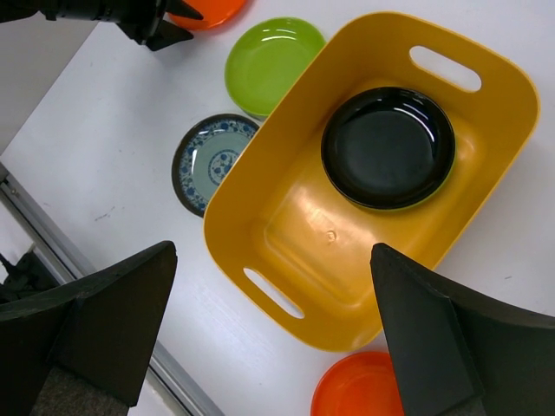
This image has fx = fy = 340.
Q: Does the black plate at <388, 142> appear somewhere other than right of the photo's centre?
A: no
Q: If I flick the black plate at <388, 142> sideways toward whichever left-or-right border of the image is farthest, does it go left or right?
A: left
